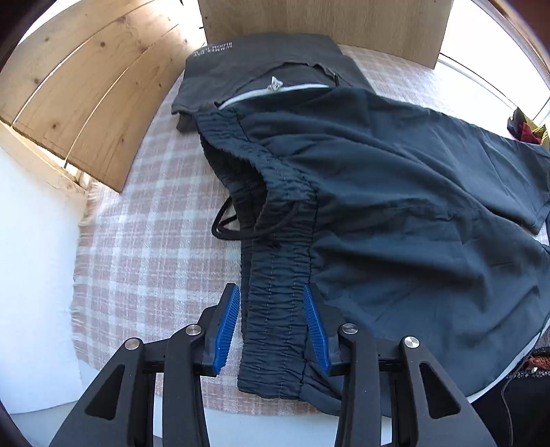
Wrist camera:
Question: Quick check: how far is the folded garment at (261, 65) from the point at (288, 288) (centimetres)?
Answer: 29.8

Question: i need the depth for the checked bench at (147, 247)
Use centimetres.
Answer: 19.8

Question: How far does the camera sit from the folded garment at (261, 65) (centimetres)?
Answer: 23.5

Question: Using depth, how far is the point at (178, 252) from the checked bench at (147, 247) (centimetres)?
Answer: 4.0

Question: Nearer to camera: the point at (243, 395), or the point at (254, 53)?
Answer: point at (243, 395)

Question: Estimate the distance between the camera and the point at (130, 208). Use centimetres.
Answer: 21.4

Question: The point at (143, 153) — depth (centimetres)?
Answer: 23.8

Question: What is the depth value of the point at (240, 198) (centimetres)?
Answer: 18.3

